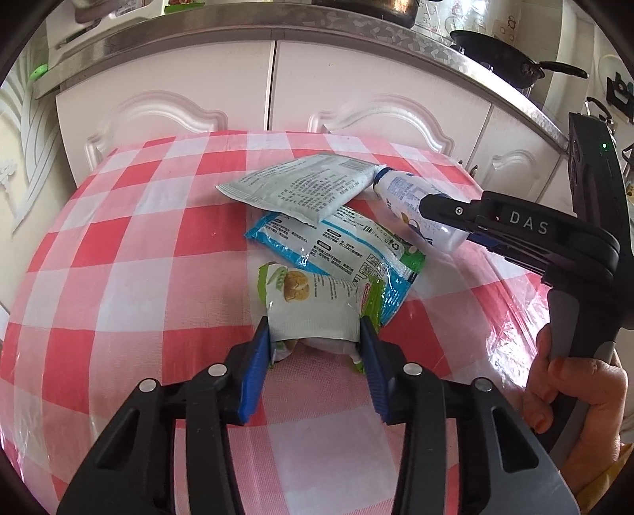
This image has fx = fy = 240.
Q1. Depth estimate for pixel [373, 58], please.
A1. 10 in

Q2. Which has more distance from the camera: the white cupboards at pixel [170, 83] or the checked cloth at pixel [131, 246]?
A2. the white cupboards

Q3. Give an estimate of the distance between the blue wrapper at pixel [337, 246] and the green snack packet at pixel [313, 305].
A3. 2 in

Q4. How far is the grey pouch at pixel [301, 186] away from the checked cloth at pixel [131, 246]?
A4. 6 in

